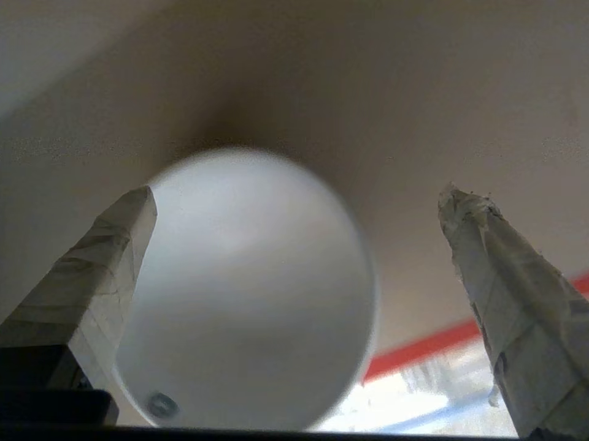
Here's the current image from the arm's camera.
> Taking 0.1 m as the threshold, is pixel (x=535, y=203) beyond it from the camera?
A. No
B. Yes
B. Yes
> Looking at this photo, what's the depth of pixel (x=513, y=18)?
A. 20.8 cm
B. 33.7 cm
A. 20.8 cm
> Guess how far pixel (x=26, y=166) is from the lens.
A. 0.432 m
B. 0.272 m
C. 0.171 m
B. 0.272 m
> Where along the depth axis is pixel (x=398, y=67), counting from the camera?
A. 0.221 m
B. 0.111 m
A. 0.221 m
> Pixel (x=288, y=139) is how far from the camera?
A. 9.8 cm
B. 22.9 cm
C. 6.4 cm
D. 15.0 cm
B. 22.9 cm
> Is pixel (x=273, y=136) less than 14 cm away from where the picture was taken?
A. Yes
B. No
B. No
